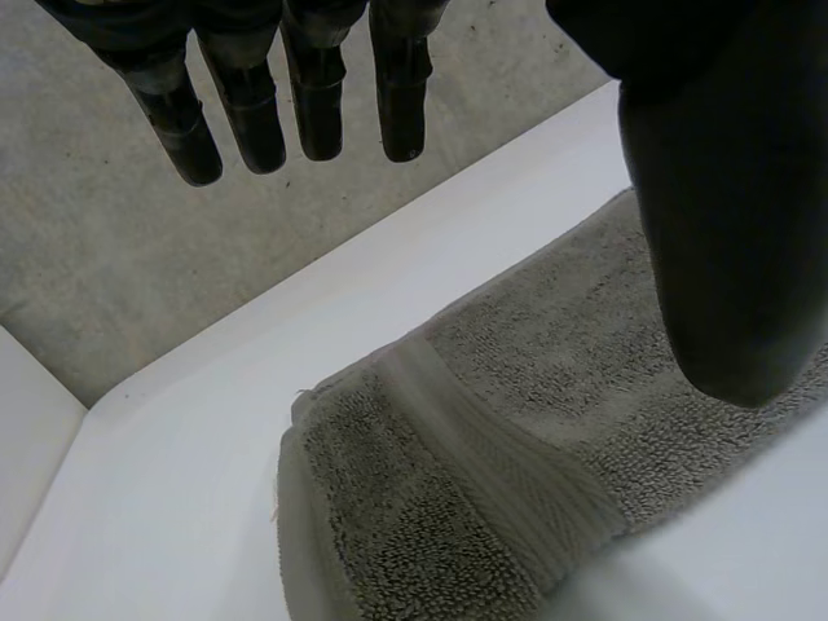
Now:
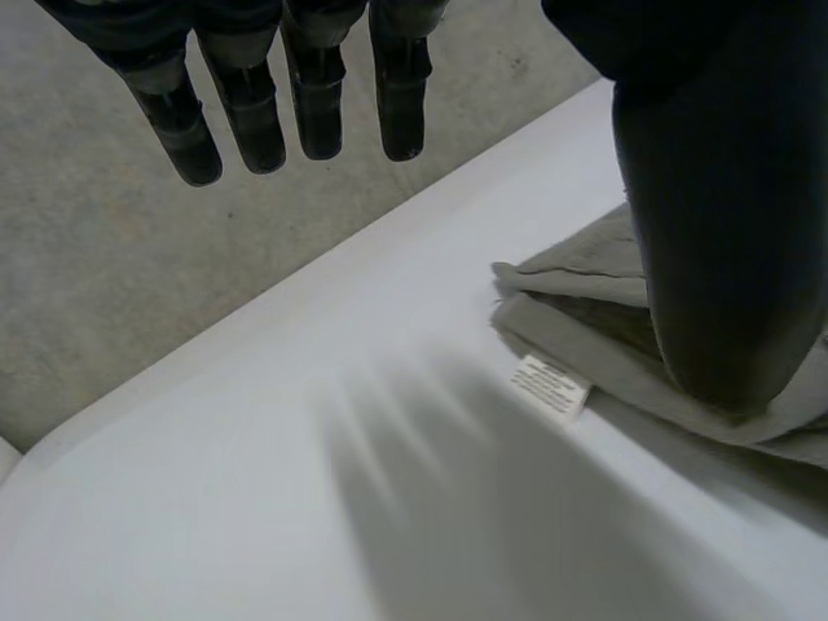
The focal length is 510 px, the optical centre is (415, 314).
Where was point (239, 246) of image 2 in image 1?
[295, 214]
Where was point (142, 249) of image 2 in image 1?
[205, 213]
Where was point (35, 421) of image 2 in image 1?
[98, 377]
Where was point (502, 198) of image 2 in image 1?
[557, 171]
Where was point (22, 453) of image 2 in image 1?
[87, 408]
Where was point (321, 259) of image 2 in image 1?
[372, 229]
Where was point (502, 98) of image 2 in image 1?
[544, 81]
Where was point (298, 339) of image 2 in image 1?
[369, 296]
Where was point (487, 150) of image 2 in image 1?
[528, 130]
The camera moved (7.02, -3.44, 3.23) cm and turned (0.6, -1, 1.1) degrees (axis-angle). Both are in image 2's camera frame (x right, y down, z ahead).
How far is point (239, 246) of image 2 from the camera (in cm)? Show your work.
Same point in image 1: (295, 214)
Lens distortion: small
Without the rotation = (295, 214) rotated by (-0.6, 1, -1.1) degrees = (303, 222)
Parallax in x = 303 - 239 = 64 px
Pixels from centre = 303 - 415 = -112 px
Depth = (focal length * move right - pixels from centre * move ahead) / parallax = (510 * 7.02 - (-112) * 3.23) / 64 = (3580.2 - (-361.76)) / 64 = 3941.96 / 64 = 61.6 cm
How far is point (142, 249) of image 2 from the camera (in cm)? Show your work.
Same point in image 1: (205, 213)
Lens distortion: small
Without the rotation = (205, 213) rotated by (-0.6, 1, -1.1) degrees = (214, 223)
Parallax in x = 214 - 142 = 72 px
Pixels from centre = 214 - 415 = -201 px
Depth = (focal length * move right - pixels from centre * move ahead) / parallax = (510 * 7.02 - (-201) * 3.23) / 72 = (3580.2 - (-649.23)) / 72 = 4229.43 / 72 = 58.7 cm
